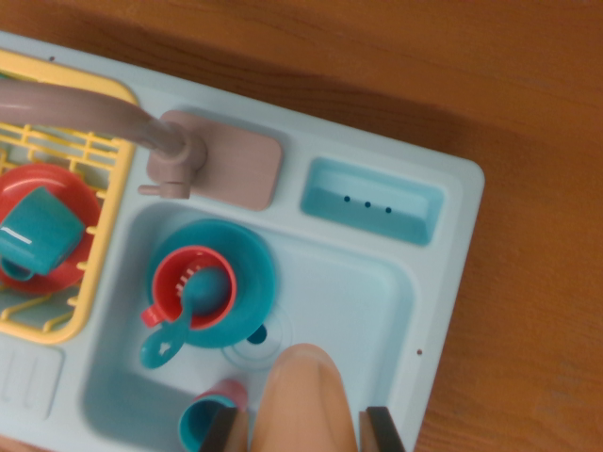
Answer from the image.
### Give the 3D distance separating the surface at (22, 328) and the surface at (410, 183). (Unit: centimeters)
About 28.0cm, straight-line.

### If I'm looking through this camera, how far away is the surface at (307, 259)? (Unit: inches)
Maybe 17.8in.

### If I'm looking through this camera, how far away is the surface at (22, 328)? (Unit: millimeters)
Maybe 389mm.

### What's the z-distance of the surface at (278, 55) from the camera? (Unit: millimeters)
It's roughly 486mm from the lens.

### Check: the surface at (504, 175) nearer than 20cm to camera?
no

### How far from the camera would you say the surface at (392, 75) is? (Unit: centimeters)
Depth: 48.3cm.

